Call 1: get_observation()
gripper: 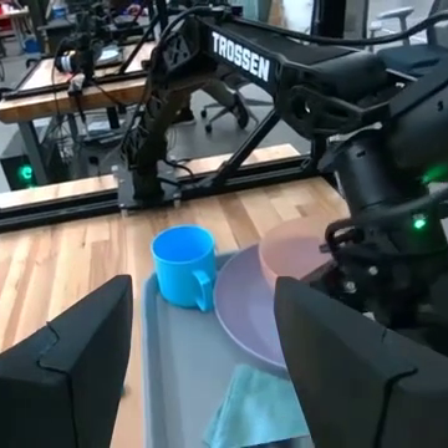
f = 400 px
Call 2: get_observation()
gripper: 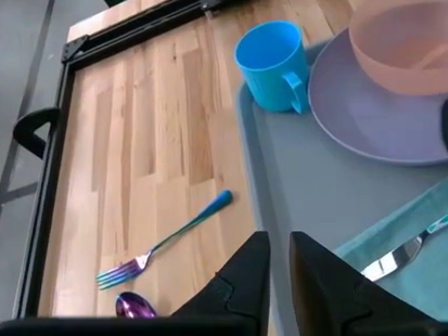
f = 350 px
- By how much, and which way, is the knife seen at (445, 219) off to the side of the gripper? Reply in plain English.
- 18.2 centimeters right.
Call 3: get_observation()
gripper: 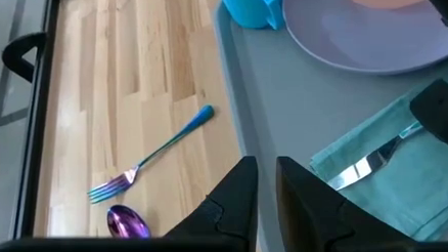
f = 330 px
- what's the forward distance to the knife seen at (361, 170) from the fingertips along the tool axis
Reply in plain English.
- 21.0 centimeters ahead.
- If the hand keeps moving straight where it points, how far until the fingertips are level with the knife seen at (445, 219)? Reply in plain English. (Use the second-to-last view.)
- 22.1 centimeters forward.
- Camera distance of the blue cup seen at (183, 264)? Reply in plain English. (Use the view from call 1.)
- Looks like 51.6 centimeters.
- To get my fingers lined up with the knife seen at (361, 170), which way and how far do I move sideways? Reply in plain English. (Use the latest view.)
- 11.6 centimeters right to line up with the knife seen at (361, 170).
